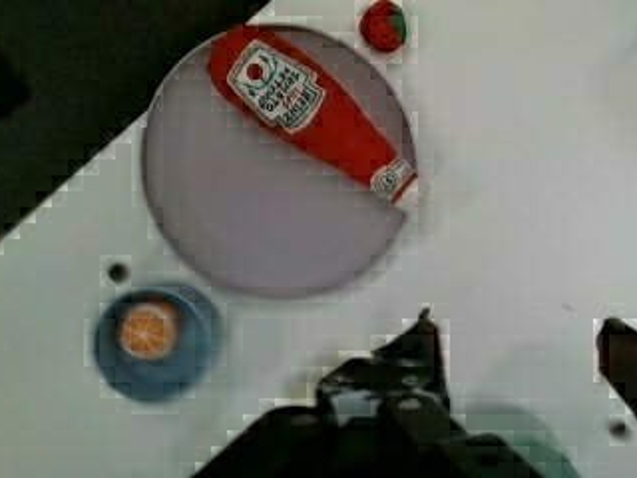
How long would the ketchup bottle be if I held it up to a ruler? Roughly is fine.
Approx. 9 inches
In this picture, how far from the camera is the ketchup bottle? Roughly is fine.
Approx. 21 inches
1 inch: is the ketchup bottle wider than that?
Yes
